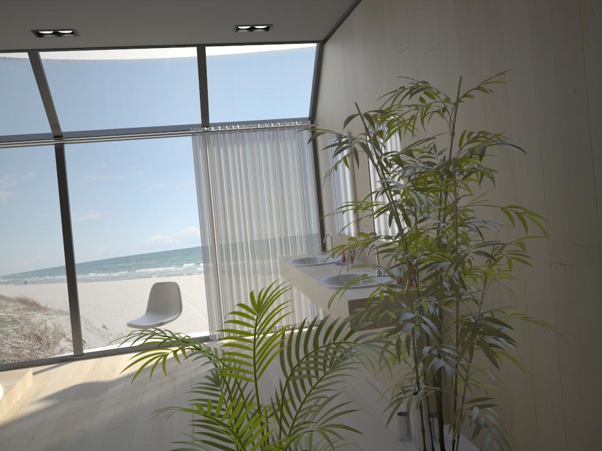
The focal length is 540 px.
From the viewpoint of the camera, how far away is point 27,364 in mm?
5086

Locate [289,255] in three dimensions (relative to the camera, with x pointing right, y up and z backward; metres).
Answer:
(-0.12, -0.30, -5.42)

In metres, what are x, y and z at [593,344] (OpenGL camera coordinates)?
(1.02, -0.41, -1.89)

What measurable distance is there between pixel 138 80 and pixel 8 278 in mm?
6210

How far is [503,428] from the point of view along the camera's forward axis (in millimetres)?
1720

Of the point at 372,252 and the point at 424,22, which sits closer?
the point at 424,22

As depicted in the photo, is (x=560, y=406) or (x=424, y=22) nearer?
(x=560, y=406)

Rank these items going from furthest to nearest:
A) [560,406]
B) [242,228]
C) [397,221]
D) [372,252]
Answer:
[242,228] → [372,252] → [560,406] → [397,221]

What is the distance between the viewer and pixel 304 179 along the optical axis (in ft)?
17.9

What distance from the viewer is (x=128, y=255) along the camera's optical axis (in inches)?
593

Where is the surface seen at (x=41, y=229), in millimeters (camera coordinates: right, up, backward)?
(-6791, -90, -14202)

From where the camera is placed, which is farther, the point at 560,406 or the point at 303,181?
the point at 303,181

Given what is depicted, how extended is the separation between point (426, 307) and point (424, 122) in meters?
1.31

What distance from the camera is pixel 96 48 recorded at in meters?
4.47

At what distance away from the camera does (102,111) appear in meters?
14.7

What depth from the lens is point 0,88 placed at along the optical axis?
13.6m

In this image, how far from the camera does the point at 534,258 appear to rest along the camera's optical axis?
2158mm

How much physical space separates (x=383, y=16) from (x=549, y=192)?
1.90m

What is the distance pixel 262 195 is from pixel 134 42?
5.99 ft

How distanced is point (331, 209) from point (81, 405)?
8.78 ft

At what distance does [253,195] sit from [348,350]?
12.3 ft

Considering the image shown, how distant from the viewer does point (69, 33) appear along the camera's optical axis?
13.5 feet

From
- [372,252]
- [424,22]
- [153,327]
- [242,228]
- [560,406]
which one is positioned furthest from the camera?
[242,228]
